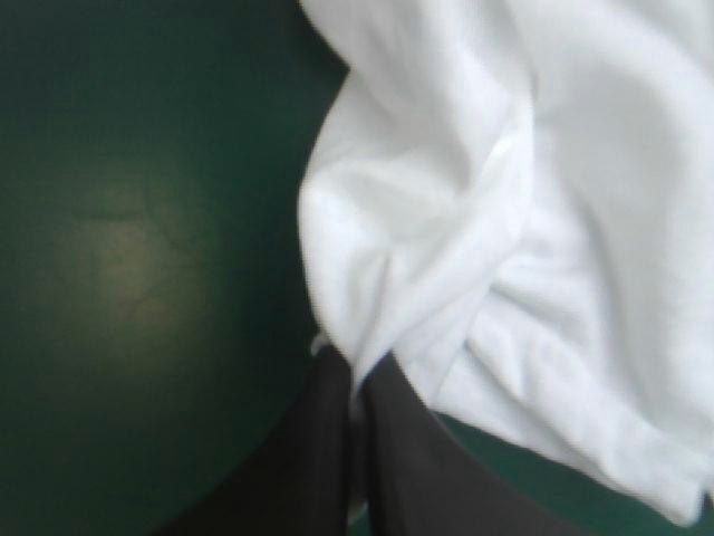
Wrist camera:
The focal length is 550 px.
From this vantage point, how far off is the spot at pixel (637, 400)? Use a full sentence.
From the lens, the spot at pixel (637, 400) is about 15.3 centimeters away.
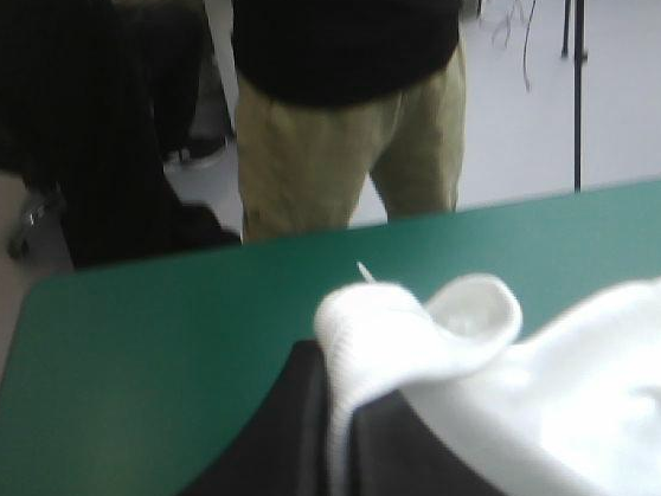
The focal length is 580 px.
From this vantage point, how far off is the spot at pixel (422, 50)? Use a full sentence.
From the lens, the spot at pixel (422, 50) is about 76.6 centimeters away.
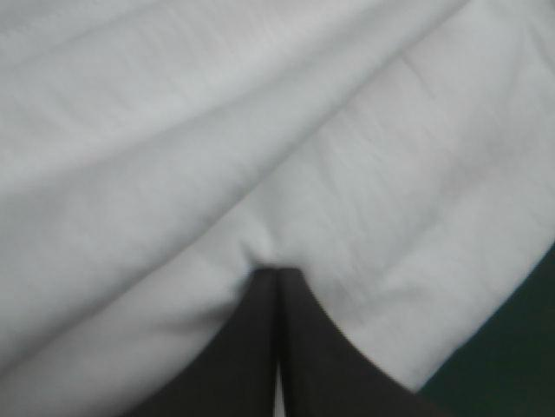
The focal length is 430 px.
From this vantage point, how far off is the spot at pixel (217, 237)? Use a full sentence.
From the lens, the spot at pixel (217, 237) is about 11.7 centimeters away.
